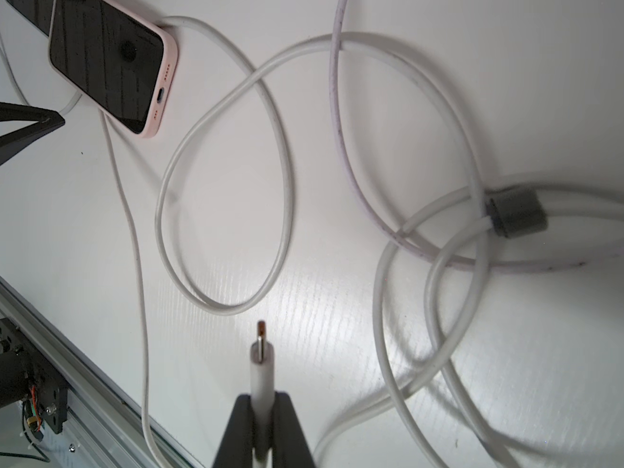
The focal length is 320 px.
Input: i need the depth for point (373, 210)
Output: about 17.0cm
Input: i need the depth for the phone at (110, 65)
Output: about 23.9cm
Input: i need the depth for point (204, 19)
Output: about 21.0cm
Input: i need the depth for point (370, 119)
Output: about 16.6cm
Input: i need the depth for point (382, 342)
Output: about 17.2cm
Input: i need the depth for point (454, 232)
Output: about 15.4cm
